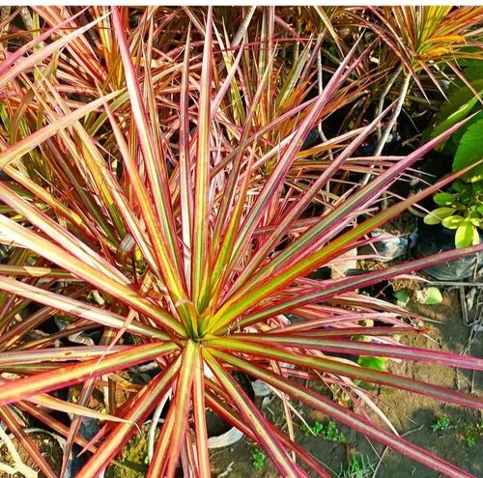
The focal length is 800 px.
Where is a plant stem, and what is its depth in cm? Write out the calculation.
Location: (390, 123)
Opposite edges: (364, 184), (410, 73)
Size in the image = √((410 - 364)² + (184 - 73)²) = 120 px
Real size ≈ 24.0 cm
Depth = focal length × real size / size in the image = 800 × 24.0 / 120 = 160.0 cm
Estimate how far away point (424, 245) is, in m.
1.952
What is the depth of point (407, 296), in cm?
191.9
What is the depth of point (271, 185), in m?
1.202
